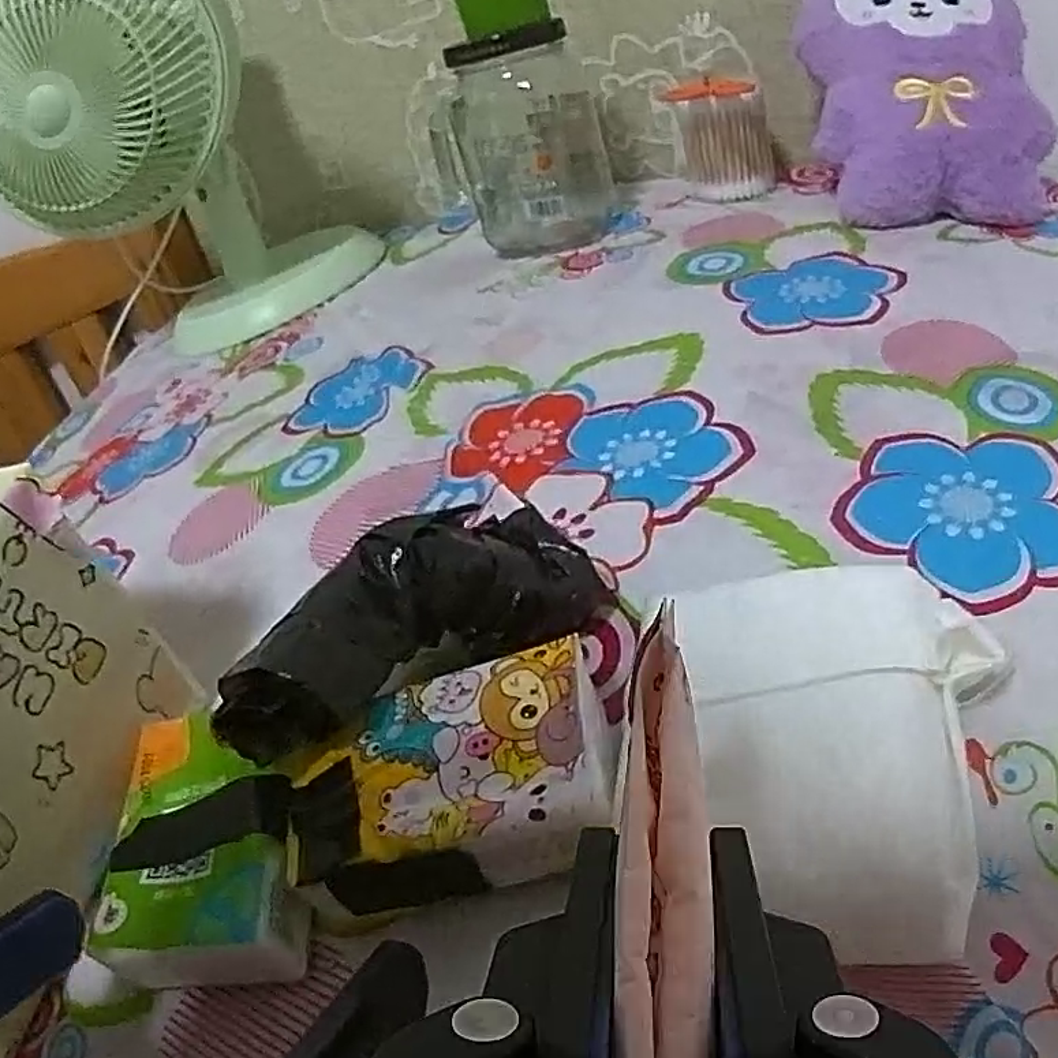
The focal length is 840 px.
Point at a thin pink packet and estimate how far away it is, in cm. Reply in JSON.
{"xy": [666, 931], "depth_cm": 8.9}
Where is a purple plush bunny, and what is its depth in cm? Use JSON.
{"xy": [909, 37], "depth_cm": 35.6}
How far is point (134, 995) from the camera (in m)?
0.174
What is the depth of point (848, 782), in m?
0.155
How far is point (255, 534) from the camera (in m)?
0.309
